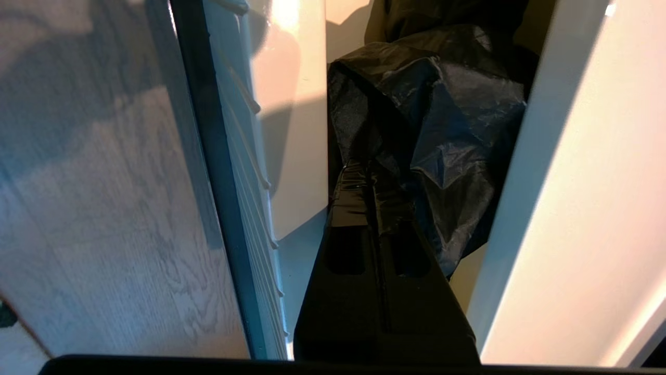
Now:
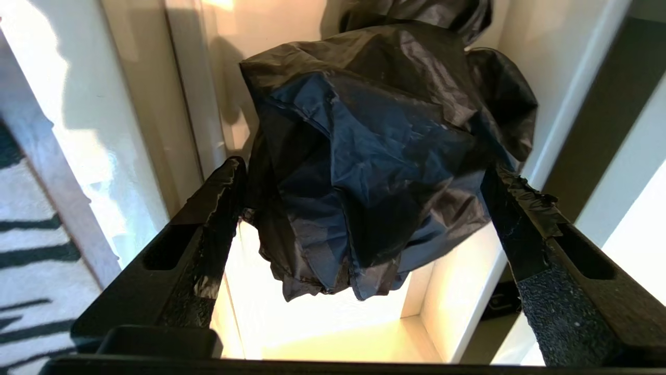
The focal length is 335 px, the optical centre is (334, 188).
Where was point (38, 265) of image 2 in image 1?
out of view
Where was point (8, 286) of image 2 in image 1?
out of view
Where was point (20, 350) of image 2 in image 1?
out of view
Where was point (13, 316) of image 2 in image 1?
out of view
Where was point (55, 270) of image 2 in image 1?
out of view
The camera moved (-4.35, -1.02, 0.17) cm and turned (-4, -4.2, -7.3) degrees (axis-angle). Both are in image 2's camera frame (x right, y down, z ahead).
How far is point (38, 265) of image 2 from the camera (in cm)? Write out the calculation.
In image 1: out of view, so can't triangulate
Depth by eye ≈ 53.8 cm
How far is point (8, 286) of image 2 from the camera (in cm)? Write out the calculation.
In image 1: out of view, so can't triangulate
Depth by eye ≈ 54.4 cm
